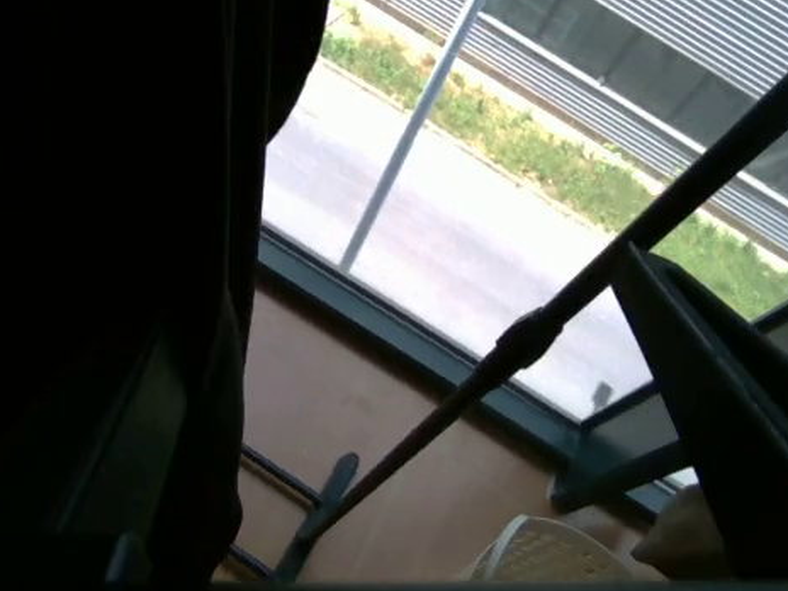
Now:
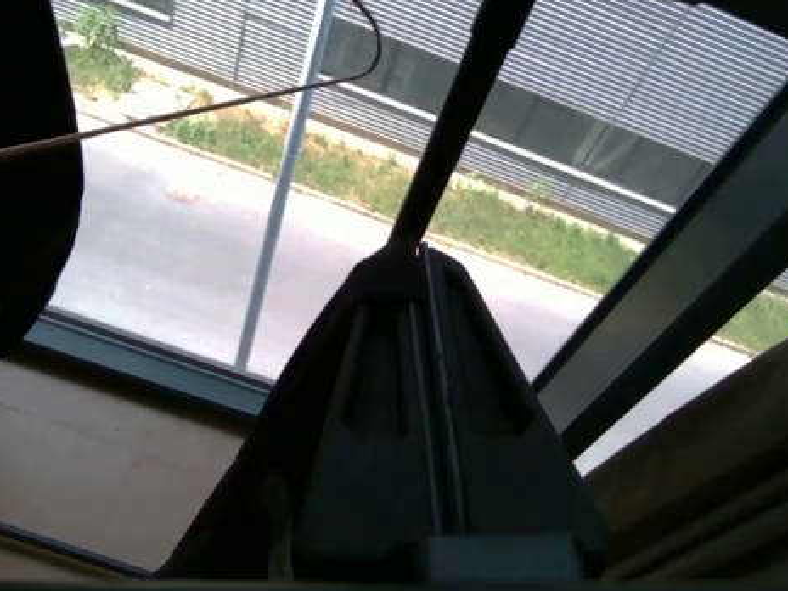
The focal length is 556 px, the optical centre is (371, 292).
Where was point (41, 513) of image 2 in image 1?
hidden
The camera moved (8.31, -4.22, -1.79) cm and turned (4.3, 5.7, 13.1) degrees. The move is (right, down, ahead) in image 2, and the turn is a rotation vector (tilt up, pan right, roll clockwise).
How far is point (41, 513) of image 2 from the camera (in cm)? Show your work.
Same point in image 1: hidden, so can't triangulate
Estimated depth ≈ 103.4 cm
